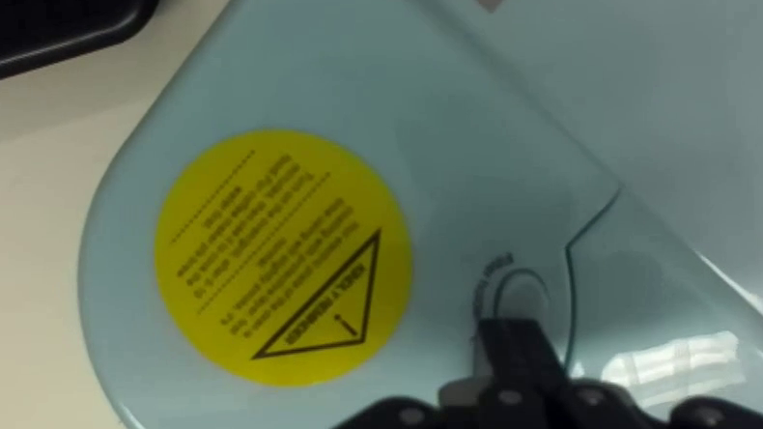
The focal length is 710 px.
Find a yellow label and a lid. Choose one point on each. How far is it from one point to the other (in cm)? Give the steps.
Yellow label: at (282, 257), depth ≈ 18.0 cm
Lid: at (468, 177), depth ≈ 17.1 cm
Difference across the image ≈ 5.0 cm
Depth difference = 18.0 - 17.1 = 0.9 cm
Straight-line distance = √(difference across the image² + depth difference²) = √(5.0² + 0.9²) = 5.1 cm
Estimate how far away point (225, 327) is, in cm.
18.6
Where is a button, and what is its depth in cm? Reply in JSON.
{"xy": [524, 296], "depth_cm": 17.6}
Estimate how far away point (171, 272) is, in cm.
18.3
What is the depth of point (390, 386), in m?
0.185
